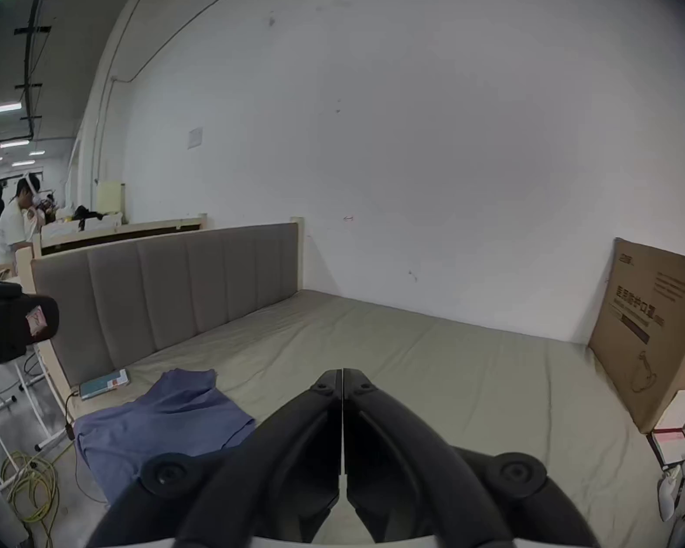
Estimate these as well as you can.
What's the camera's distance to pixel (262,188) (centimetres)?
133.8 cm.
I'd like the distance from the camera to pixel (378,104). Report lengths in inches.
It's 37.4 in away.
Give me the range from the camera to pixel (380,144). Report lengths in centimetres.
I'd estimate 99.5 cm.
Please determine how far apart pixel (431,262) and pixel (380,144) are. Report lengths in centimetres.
That's roughly 56.8 cm.
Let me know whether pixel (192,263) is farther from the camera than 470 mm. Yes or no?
Yes.
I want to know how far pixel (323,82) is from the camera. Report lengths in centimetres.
The camera is 102.8 cm from pixel (323,82).
